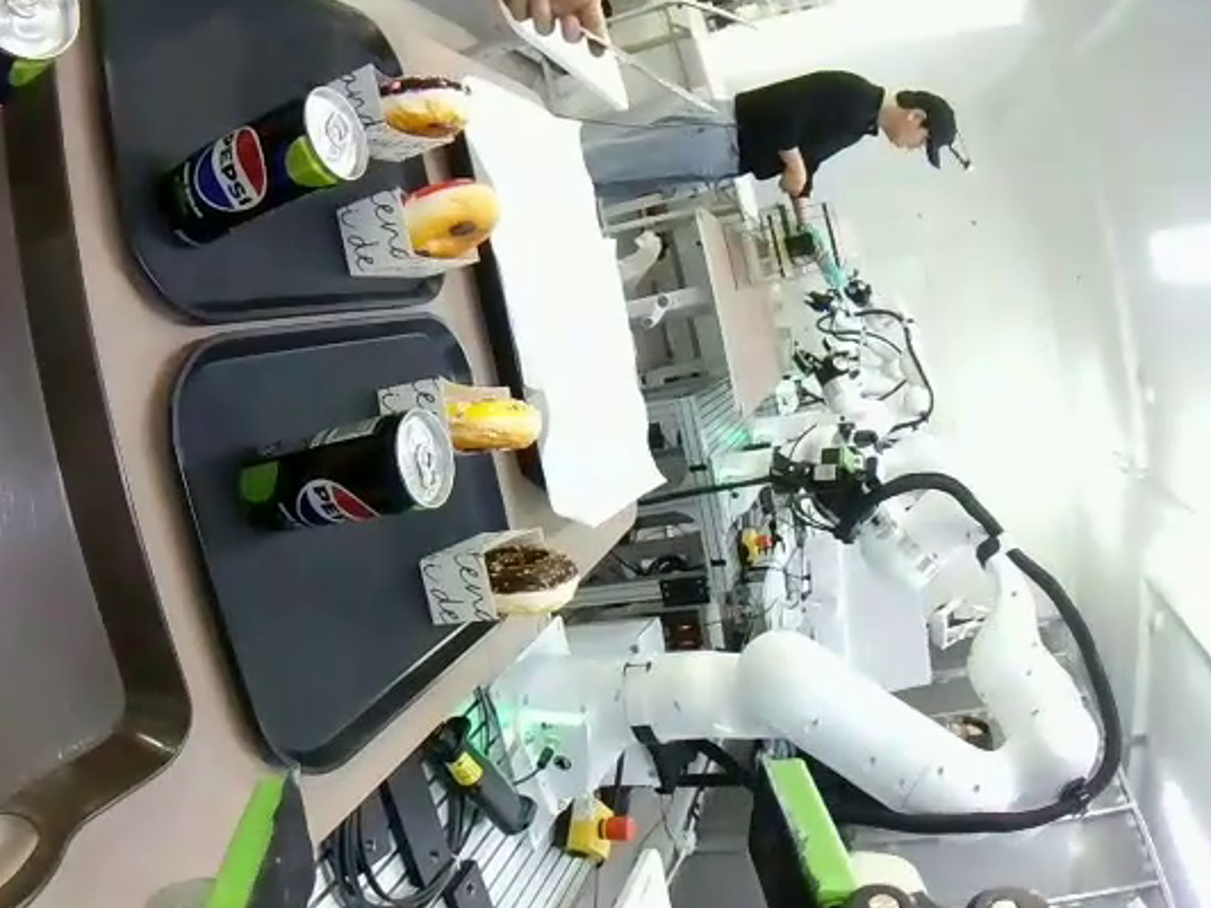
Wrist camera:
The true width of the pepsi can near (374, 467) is 51 millimetres.
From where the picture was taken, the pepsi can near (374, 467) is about 398 millimetres away.
